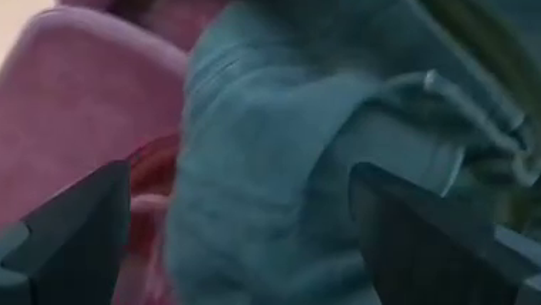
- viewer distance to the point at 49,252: 6.0 centimetres
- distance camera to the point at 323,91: 14.5 centimetres
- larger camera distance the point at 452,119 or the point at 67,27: the point at 67,27
